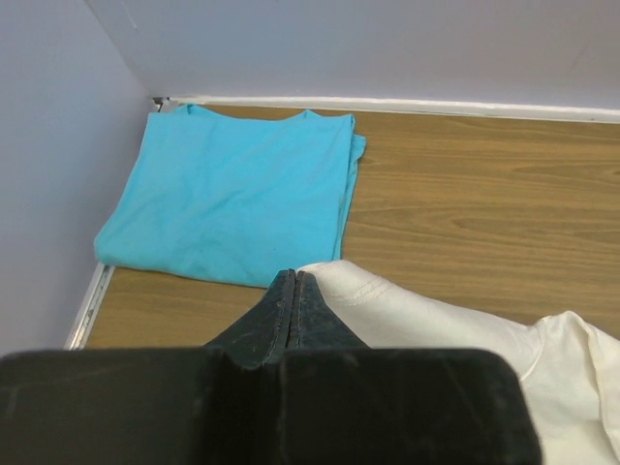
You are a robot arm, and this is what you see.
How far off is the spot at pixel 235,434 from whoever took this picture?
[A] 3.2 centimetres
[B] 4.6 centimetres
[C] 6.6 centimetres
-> B
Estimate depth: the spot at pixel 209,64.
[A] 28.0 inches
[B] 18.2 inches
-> B
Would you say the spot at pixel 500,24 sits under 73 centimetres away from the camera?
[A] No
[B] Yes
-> B
